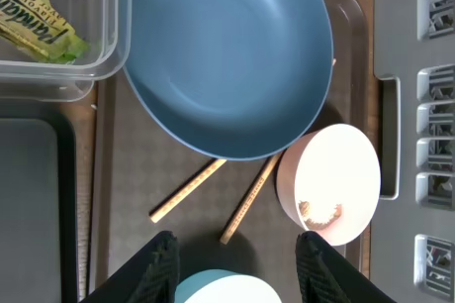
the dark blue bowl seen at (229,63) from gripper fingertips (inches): 9.3
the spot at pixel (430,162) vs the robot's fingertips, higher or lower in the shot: higher
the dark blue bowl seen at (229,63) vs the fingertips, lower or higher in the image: higher
